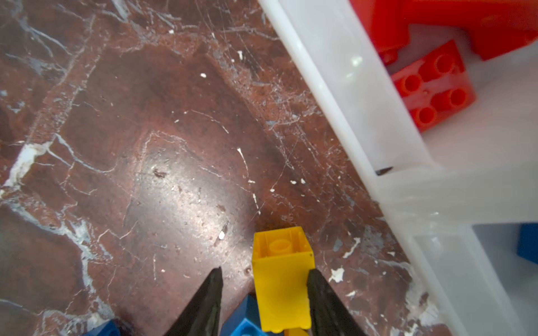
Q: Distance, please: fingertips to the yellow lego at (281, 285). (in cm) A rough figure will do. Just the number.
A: 1
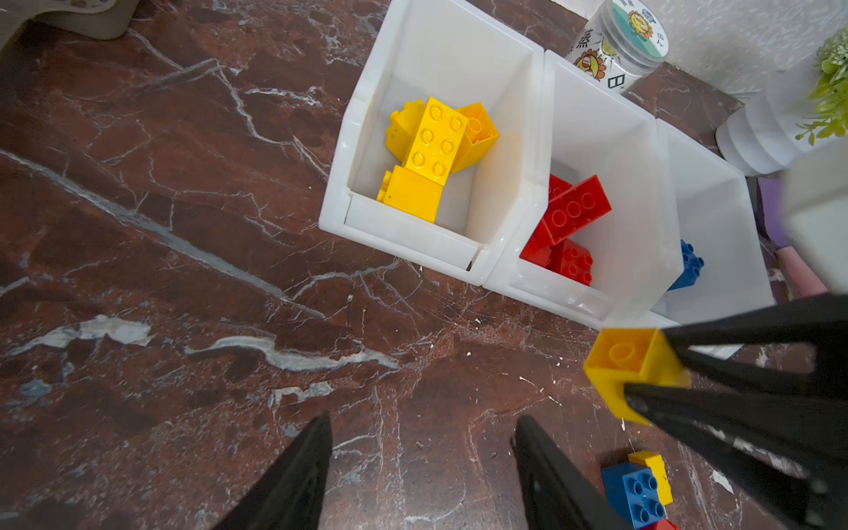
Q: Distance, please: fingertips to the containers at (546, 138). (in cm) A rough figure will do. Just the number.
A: 20
